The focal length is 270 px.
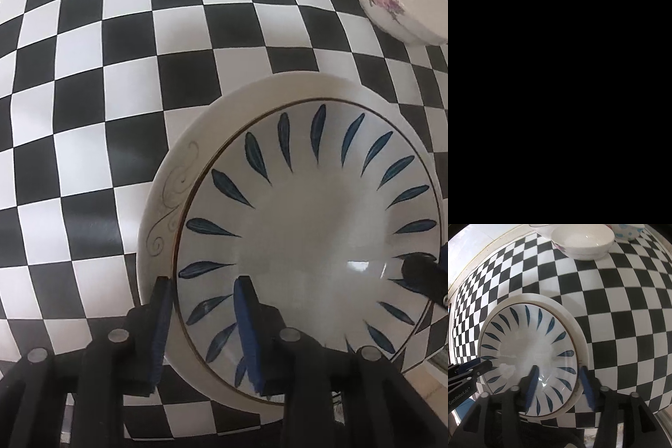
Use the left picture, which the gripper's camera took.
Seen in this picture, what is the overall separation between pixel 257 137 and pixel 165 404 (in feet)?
0.635

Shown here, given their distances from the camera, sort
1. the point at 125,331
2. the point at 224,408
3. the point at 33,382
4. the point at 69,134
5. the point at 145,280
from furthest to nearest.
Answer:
the point at 224,408
the point at 69,134
the point at 145,280
the point at 125,331
the point at 33,382

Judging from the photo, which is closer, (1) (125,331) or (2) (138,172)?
(1) (125,331)

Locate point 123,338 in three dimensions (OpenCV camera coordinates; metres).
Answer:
(-0.030, 0.036, 0.074)

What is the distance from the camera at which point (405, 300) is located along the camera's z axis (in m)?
0.149

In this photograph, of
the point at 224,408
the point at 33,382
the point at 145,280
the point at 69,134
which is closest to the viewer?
the point at 33,382

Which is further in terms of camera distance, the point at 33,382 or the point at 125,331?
the point at 125,331

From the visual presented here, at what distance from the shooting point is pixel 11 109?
5.17 inches

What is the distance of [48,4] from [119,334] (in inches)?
8.98

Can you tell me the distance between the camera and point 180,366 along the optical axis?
0.397 ft

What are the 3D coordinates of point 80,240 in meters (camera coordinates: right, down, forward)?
(-0.087, 0.011, 0.150)

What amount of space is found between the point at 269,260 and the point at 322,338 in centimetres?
6.5

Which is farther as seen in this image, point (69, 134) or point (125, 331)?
point (69, 134)

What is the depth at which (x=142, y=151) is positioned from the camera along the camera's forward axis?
0.489 feet

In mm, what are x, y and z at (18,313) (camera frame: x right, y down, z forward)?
(-145, 68, 148)

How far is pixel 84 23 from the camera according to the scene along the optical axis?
13.1 centimetres

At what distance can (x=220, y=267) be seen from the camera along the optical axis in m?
0.137

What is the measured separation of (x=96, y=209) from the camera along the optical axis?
0.149 meters

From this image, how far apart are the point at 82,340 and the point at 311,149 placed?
0.187 m

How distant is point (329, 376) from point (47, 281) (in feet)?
0.551

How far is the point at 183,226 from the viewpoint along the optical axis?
118 mm

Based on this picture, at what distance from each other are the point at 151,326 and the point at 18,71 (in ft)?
0.619

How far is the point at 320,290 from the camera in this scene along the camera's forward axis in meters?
0.158
